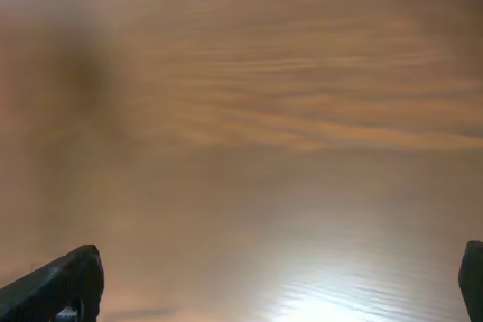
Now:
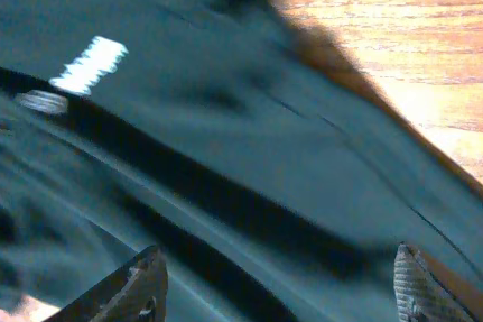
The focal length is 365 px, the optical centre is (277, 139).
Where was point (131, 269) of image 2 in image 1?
on the gripper
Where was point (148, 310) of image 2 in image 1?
on the gripper
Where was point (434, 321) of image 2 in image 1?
on the gripper
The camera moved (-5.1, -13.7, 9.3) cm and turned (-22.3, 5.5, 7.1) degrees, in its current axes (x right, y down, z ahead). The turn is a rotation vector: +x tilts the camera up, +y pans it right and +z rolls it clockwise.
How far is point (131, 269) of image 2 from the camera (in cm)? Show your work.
In image 1: it moves with the camera, so can't triangulate
Depth ≈ 7.7 cm
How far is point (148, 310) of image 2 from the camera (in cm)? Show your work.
In image 1: it moves with the camera, so can't triangulate
Depth ≈ 8.2 cm
